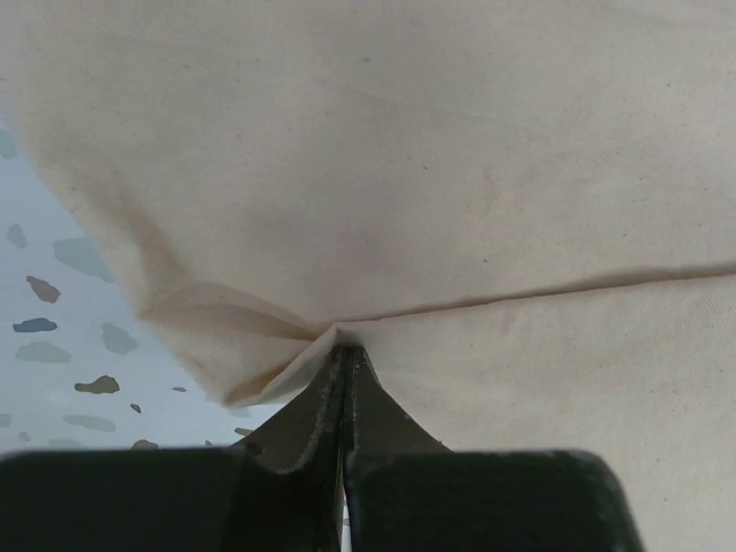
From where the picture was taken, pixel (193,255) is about 13.1 centimeters away.
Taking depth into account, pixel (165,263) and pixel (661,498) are 21.7 centimeters apart.
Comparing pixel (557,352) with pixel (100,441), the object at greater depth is pixel (100,441).
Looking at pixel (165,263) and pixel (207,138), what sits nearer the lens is pixel (207,138).
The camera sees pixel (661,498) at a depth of 19.0 centimeters.
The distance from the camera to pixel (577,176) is 10.9 centimeters.
